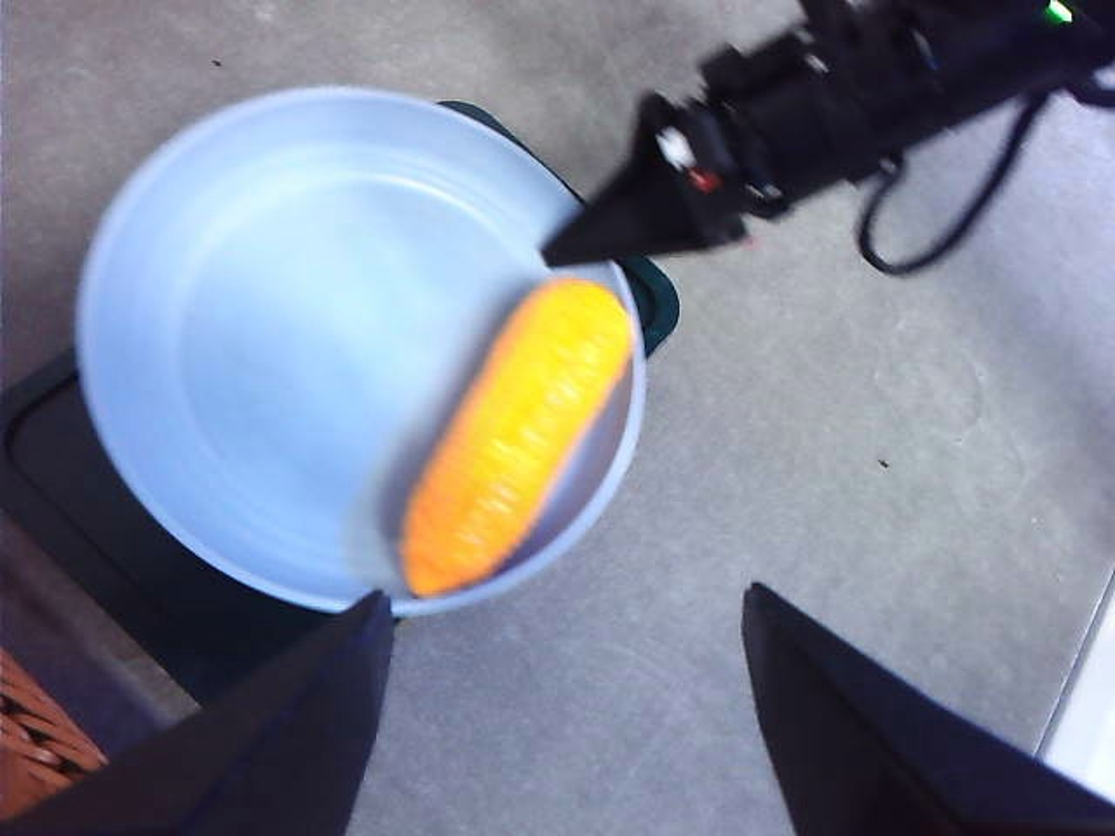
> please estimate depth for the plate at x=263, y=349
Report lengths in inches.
12
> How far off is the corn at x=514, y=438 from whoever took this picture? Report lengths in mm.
273
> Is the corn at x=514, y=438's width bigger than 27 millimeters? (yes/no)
Yes.
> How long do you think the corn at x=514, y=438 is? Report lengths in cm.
13
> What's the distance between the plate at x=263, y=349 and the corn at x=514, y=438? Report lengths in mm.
103
